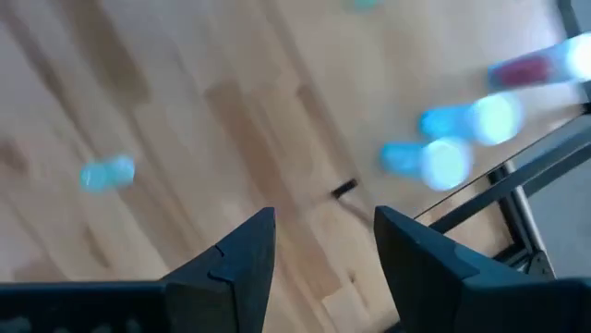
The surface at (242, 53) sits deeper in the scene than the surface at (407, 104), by 115 mm.
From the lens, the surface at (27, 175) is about 303 mm away.
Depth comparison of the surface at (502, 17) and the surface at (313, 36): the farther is the surface at (502, 17).
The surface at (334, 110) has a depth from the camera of 209 mm.
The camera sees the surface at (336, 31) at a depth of 205 mm.
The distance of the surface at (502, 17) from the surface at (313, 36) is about 157 mm.
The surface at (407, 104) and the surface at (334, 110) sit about 57 mm from each other.
